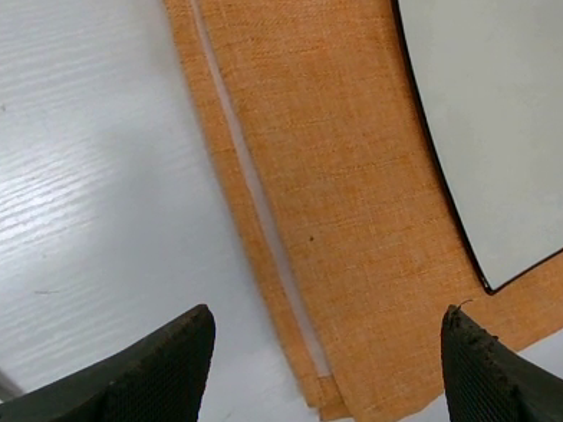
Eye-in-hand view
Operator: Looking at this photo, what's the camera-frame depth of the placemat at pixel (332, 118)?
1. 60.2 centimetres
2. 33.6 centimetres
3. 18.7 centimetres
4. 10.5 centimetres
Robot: 2. 33.6 centimetres
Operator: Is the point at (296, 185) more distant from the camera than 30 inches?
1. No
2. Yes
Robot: 1. No
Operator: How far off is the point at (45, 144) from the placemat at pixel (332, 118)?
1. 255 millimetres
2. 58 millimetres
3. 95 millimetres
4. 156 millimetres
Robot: 4. 156 millimetres
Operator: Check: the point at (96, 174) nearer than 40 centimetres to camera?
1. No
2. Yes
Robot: 2. Yes
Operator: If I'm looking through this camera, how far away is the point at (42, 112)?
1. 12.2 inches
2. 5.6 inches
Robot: 1. 12.2 inches
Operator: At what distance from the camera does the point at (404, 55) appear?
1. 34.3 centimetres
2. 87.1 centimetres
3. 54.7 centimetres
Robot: 1. 34.3 centimetres
